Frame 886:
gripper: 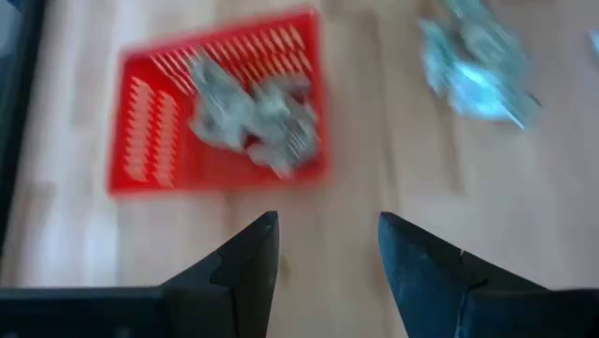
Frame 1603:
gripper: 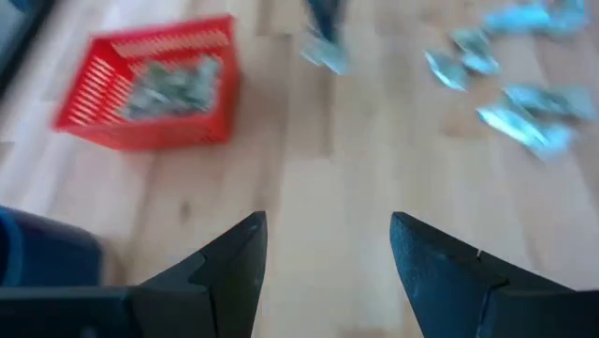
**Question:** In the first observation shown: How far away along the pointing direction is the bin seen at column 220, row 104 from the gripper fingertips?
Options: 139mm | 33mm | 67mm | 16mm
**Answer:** 139mm

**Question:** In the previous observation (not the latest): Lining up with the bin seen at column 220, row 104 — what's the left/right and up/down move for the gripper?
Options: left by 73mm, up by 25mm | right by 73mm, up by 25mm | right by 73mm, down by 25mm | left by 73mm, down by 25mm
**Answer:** left by 73mm, up by 25mm

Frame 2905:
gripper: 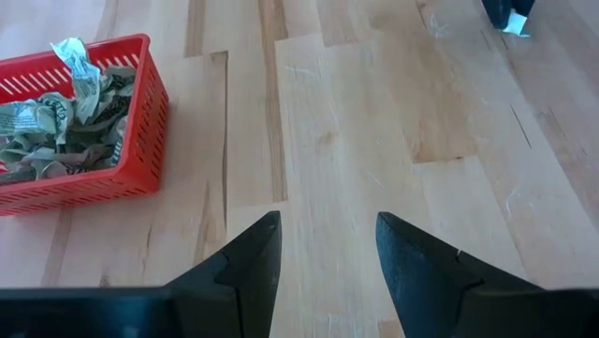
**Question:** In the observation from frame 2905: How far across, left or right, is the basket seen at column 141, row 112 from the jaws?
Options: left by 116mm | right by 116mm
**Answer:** left by 116mm

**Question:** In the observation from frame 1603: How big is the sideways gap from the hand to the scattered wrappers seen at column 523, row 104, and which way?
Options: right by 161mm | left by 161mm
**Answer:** right by 161mm

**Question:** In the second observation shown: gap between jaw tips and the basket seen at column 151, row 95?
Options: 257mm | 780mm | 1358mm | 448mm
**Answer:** 257mm

